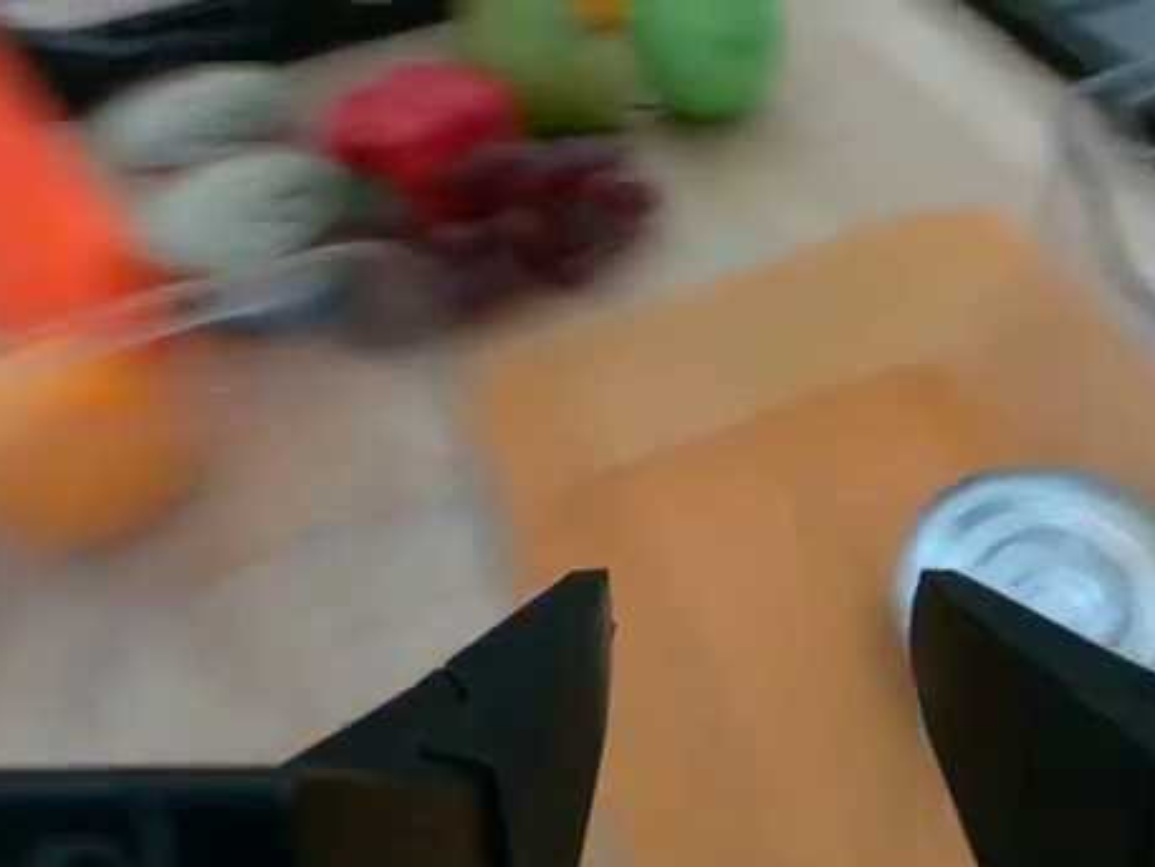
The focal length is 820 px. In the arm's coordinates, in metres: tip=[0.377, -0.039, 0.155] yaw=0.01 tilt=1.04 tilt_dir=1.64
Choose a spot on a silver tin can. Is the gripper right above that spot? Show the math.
Silver tin can: pixel (1052, 572)
Where the gripper would land: (778, 857)
Error right in the image ≈ 0.082 m
Error up in the image ≈ 0.063 m
Image right, in the arm's axes = (cos(yaw), sin(yaw)) = (cos(0.01), sin(0.01)) = (1.000, 0.010)
Image up, in the arm's axes = (-sin(yaw), cos(yaw)) = (-0.010, 1.000)
Move = error right · image right + error up · image up = 0.082 · (1.000, 0.010) + 0.063 · (-0.010, 1.000) = (0.081, 0.064) m
New position = tip + move = (0.377, -0.039) + (0.081, 0.064) = (0.458, 0.025) m
Distance to move = √(0.081² + 0.064²) = 0.103 m
Lined up (within 0.02 m)? 0.103 ≥ 0.02, so no
